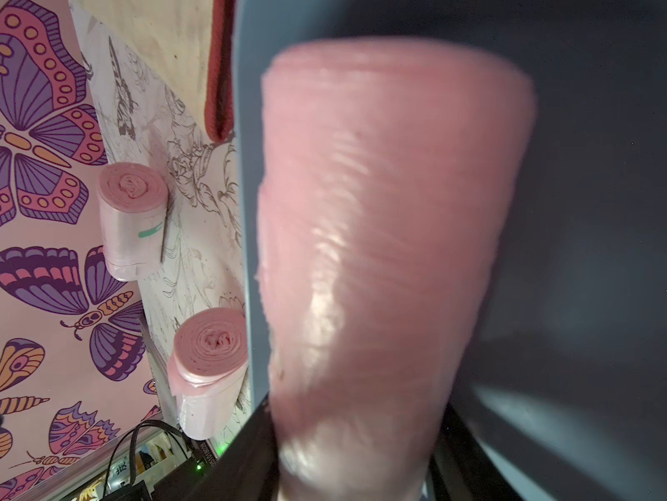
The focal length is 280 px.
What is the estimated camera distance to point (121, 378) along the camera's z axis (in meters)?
0.631

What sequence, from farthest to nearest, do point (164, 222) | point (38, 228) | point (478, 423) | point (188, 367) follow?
point (38, 228), point (164, 222), point (188, 367), point (478, 423)

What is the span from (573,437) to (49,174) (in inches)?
23.73

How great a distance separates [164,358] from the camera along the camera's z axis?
1.685 ft

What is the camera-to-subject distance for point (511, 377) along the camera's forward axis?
2.90 inches

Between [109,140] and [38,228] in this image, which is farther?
[38,228]

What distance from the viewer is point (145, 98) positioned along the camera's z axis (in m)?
0.233

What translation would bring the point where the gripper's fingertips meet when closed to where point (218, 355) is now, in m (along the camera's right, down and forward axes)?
(-0.079, 0.013, 0.089)

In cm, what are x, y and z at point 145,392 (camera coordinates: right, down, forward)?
(-43.1, 30.5, 68.9)

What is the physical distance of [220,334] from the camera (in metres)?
0.194

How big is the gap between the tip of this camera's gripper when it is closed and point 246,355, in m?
0.114

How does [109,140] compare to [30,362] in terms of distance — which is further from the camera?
[30,362]

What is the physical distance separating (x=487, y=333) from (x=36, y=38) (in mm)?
567

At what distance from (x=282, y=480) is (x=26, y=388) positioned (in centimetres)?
68.8

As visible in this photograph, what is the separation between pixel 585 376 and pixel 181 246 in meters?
0.289

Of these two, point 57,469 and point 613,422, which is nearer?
point 613,422

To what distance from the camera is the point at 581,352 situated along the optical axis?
61 mm

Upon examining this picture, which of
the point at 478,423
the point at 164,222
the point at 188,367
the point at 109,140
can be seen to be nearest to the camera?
the point at 478,423

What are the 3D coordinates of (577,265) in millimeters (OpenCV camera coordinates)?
(53, 3, 57)

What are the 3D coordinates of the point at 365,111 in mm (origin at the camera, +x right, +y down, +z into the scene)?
(5, -19, 40)

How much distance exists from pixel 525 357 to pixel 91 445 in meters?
0.891

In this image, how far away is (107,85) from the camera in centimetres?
30.2

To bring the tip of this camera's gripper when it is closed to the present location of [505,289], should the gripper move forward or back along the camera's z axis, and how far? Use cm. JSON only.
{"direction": "back", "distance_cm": 2.7}

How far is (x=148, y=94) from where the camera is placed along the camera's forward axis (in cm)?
22.7

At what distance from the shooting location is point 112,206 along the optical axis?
224mm

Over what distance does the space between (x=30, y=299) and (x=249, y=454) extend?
0.602 m

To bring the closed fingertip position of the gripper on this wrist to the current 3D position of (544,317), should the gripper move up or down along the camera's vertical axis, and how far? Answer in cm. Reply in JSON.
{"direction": "up", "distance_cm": 3.4}
